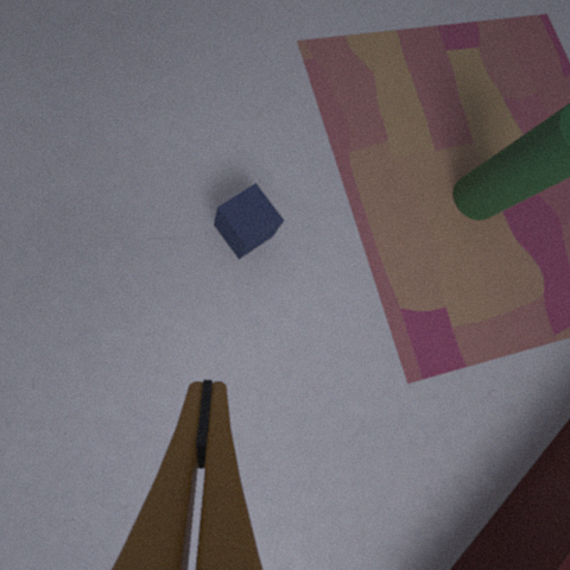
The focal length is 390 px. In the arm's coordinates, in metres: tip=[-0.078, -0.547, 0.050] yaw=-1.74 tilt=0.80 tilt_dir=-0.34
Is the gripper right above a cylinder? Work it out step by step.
Cylinder: at (536, 160)
Going straight down, the gripper lands at: (192, 381)
Offset right in the image ~ 0.183 m
Offset up in the image ~ 0.117 m
Image right, in the arm's axes = (cos(yaw), sin(yaw)) = (cos(-1.74), sin(-1.74)) = (-0.168, -0.986)
Image up, in the arm's axes = (-sin(yaw), cos(yaw)) = (0.986, -0.168)
Move = offset right * image right + offset up * image up = 0.183 * (-0.168, -0.986) + 0.117 * (0.986, -0.168) = (0.085, -0.200) m
New position = tip + move = (-0.078, -0.547) + (0.085, -0.200) = (0.007, -0.747) m
Length of the move = sqrt(0.085**2 + (-0.200)**2) = 0.217 m
Lined up (within 0.02 m)? 0.217 >= 0.02, so no
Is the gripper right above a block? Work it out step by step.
Block: at (247, 221)
Going straight down, the gripper lands at: (192, 381)
Offset right in the image ~ 0.028 m
Offset up in the image ~ 0.089 m
Image right, in the arm's axes = (cos(yaw), sin(yaw)) = (cos(-1.74), sin(-1.74)) = (-0.168, -0.986)
Image up, in the arm's axes = (-sin(yaw), cos(yaw)) = (0.986, -0.168)
Move = offset right * image right + offset up * image up = 0.028 * (-0.168, -0.986) + 0.089 * (0.986, -0.168) = (0.083, -0.043) m
New position = tip + move = (-0.078, -0.547) + (0.083, -0.043) = (0.005, -0.590) m
Length of the move = sqrt(0.083**2 + (-0.043)**2) = 0.093 m
Lined up (within 0.02 m)? 0.093 >= 0.02, so no
